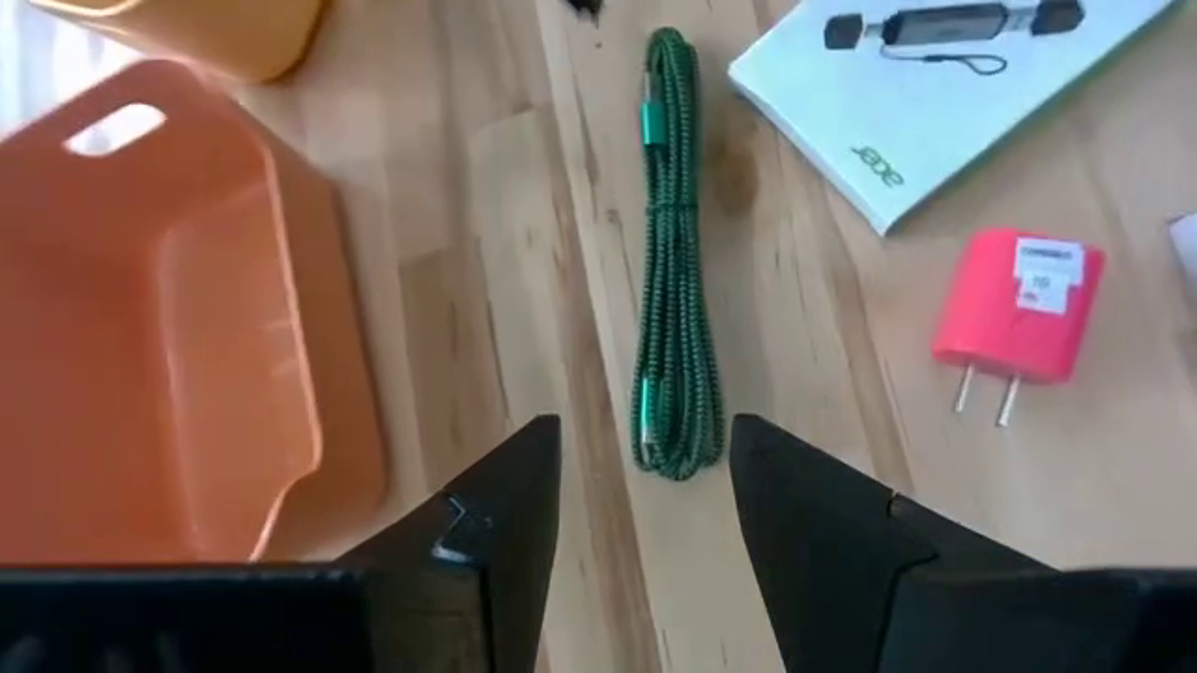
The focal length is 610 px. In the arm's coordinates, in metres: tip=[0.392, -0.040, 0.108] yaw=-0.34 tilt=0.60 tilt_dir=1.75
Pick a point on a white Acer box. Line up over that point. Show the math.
White Acer box: at (894, 83)
Going straight down, the gripper lands at: (737, 444)
Offset right in the picture ≈ 0.059 m
Offset up in the picture ≈ 0.121 m
Picture right, in the arm's axes = (cos(yaw), sin(yaw)) = (cos(-0.34), sin(-0.34)) = (0.943, -0.333)
Picture up, in the arm's axes = (-sin(yaw), cos(yaw)) = (0.333, 0.943)
Move = offset right × picture right + offset up × picture up = 0.059 × (0.943, -0.333) + 0.121 × (0.333, 0.943) = (0.096, 0.094) m
Goal = tip + move = (0.392, -0.040) + (0.096, 0.094) = (0.488, 0.054) m
Length of the move = √(0.096² + 0.094²) = 0.134 m
Lined up already (within 0.02 m)? 0.134 ≥ 0.02, so no
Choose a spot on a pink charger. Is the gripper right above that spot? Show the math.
Pink charger: at (1029, 277)
Going straight down, the gripper lands at: (737, 444)
Offset right in the picture ≈ 0.087 m
Offset up in the picture ≈ 0.046 m
Picture right, in the arm's axes = (cos(yaw), sin(yaw)) = (cos(-0.34), sin(-0.34)) = (0.943, -0.333)
Picture up, in the arm's axes = (-sin(yaw), cos(yaw)) = (0.333, 0.943)
Move = offset right × picture right + offset up × picture up = 0.087 × (0.943, -0.333) + 0.046 × (0.333, 0.943) = (0.097, 0.014) m
Goal = tip + move = (0.392, -0.040) + (0.097, 0.014) = (0.489, -0.026) m
Length of the move = √(0.097² + 0.014²) = 0.098 m
Lined up (within 0.02 m)? 0.098 ≥ 0.02, so no
